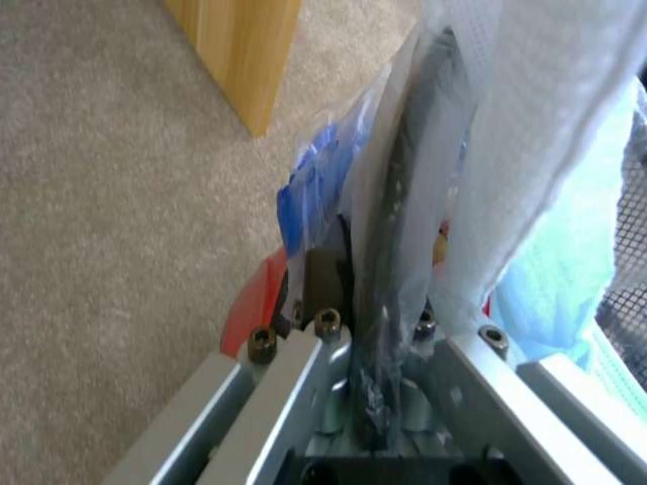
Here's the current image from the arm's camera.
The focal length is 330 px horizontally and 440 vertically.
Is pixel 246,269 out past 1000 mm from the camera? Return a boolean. False
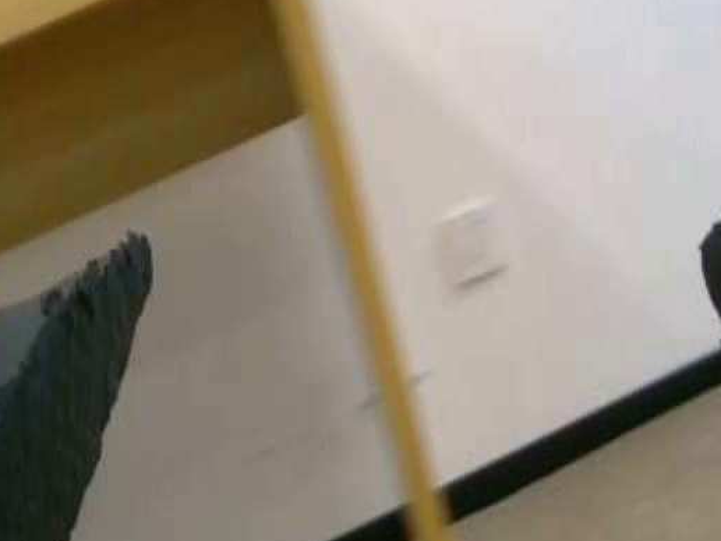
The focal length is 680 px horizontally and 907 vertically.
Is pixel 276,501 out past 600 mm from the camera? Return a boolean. True
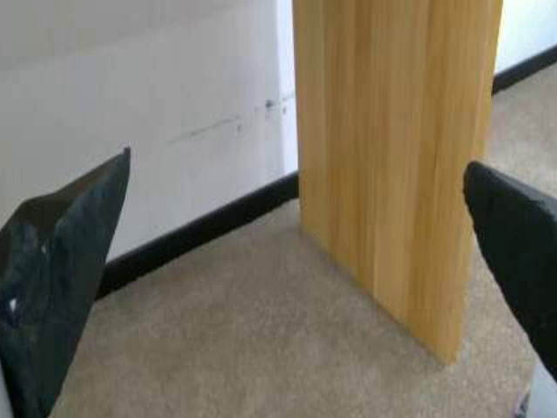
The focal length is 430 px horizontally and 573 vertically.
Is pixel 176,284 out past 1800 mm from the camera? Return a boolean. False
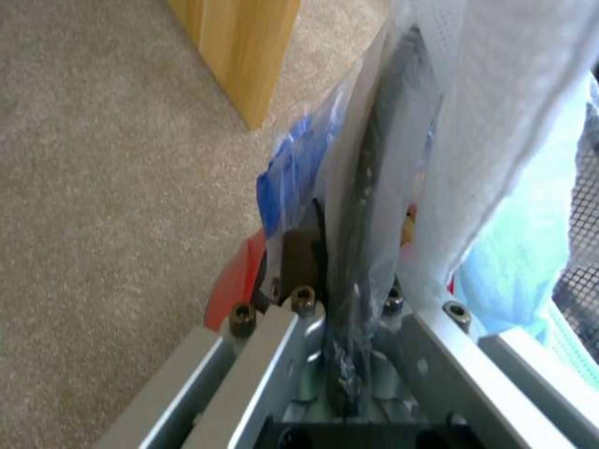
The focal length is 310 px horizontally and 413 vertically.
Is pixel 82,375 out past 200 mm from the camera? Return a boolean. True
